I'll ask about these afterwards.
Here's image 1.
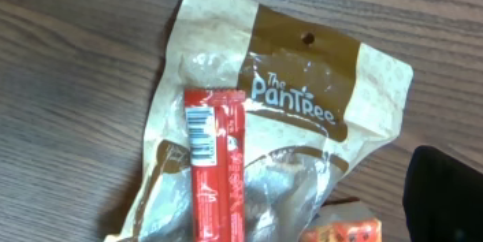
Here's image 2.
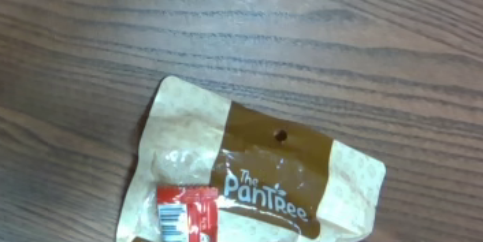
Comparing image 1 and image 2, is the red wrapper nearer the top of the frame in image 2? No.
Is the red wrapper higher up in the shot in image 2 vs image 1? No.
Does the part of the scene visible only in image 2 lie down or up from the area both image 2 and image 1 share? Up.
